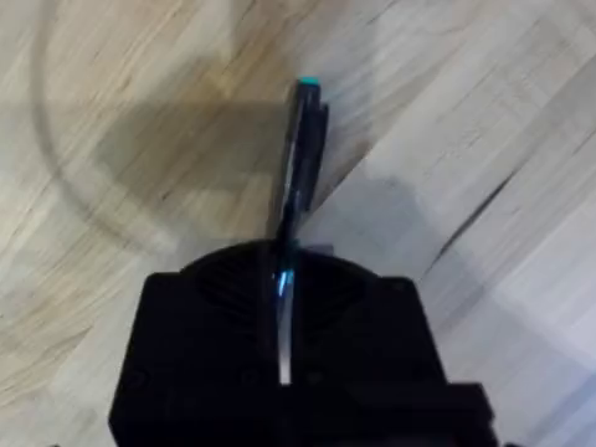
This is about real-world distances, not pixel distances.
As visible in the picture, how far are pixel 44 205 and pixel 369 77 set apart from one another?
152mm

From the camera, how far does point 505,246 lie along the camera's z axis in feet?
0.71

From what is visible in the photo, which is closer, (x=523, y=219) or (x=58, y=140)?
(x=58, y=140)

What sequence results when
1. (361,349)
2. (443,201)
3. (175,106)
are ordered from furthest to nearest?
(443,201)
(175,106)
(361,349)

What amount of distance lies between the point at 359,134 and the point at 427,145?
3.1 cm

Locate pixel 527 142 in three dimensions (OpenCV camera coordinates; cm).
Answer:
(10.0, -3.6, 20.3)

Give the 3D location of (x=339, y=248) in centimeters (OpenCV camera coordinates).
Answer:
(1.9, 1.2, 21.2)

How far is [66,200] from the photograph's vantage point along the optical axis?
0.20 metres

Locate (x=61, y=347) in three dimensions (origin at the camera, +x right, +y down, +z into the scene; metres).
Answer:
(-0.115, 0.060, 0.217)

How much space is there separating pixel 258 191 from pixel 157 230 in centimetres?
5.0

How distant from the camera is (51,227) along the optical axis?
0.20 metres

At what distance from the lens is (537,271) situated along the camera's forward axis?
22.2cm

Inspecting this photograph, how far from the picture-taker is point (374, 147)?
19.9cm

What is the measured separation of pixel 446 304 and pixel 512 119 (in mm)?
90

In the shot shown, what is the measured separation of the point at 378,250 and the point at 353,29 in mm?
97

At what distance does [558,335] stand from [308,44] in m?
0.19

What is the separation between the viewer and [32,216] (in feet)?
0.65

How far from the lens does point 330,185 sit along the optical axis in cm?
20.3

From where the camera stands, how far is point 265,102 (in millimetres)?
190

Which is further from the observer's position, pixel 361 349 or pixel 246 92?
pixel 246 92

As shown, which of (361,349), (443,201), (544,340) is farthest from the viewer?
(544,340)

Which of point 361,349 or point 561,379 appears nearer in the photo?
point 361,349

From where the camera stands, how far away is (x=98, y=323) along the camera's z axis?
215 millimetres
